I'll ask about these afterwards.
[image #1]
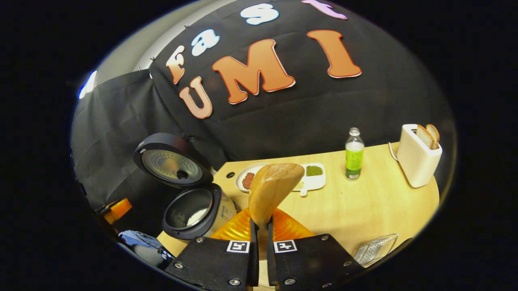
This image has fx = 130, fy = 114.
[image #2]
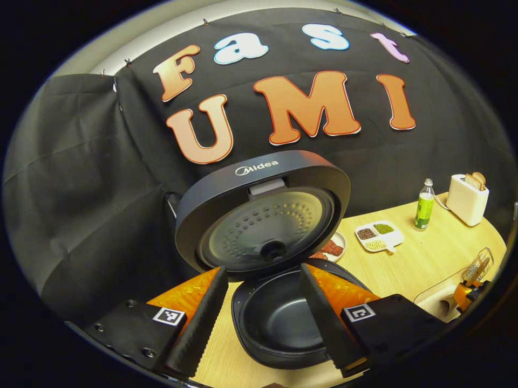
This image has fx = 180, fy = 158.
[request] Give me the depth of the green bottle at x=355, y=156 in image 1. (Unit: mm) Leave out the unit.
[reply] 315
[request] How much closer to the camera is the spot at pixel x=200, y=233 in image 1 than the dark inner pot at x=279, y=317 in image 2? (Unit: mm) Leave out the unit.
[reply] 68
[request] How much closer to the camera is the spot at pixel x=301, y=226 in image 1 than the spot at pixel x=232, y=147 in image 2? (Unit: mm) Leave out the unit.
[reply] 603
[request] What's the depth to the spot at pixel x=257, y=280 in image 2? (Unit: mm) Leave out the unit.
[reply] 303
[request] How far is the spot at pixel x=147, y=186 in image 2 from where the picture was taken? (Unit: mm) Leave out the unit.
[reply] 765
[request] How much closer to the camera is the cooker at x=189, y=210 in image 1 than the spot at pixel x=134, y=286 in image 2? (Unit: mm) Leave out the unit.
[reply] 103
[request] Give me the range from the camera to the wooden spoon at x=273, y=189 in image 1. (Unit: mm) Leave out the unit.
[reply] 85
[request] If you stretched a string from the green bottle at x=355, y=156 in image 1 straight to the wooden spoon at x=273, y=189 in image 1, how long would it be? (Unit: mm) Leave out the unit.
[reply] 359
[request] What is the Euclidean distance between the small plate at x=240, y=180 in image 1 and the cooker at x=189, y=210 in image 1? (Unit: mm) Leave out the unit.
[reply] 301
